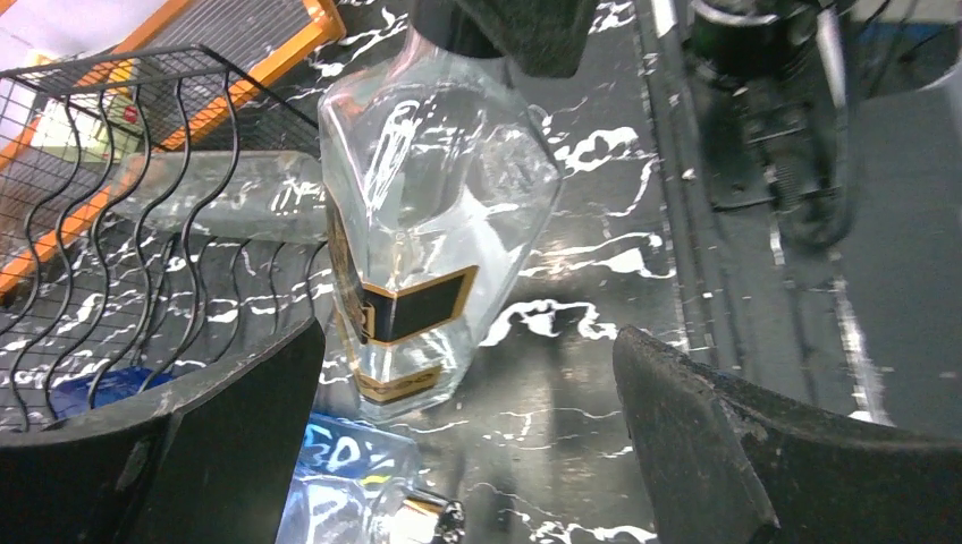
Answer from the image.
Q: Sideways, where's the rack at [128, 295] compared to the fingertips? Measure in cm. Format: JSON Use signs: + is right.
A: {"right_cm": -31.6}
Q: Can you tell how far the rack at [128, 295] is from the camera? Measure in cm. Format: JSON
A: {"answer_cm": 45.0}
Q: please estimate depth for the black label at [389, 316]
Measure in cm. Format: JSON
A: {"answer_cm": 14.8}
